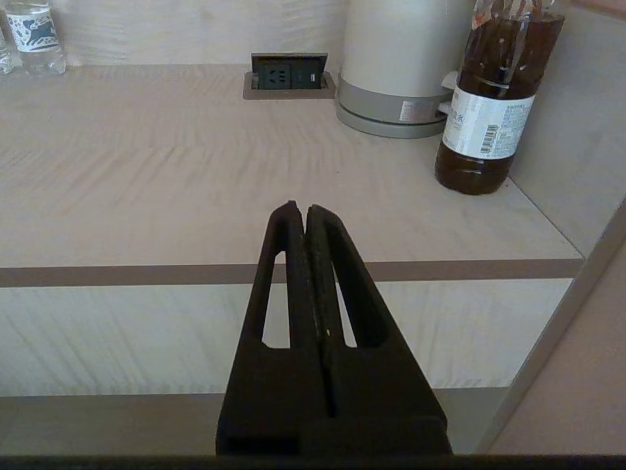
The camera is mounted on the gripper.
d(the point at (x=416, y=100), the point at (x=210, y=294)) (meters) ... 0.304
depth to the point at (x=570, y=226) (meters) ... 0.348
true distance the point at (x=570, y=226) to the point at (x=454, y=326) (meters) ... 0.118
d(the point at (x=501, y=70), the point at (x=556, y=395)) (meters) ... 0.288
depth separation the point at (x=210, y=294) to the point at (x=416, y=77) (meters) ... 0.136
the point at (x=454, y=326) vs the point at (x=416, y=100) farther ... point at (x=416, y=100)
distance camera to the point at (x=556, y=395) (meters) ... 0.399
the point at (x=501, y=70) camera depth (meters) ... 0.325
